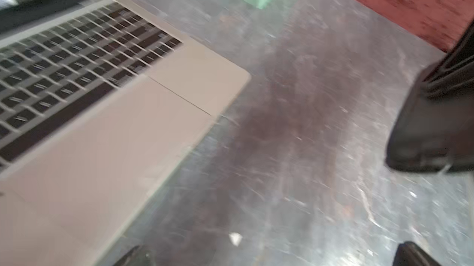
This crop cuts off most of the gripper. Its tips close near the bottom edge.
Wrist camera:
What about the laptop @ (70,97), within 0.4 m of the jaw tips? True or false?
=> True.
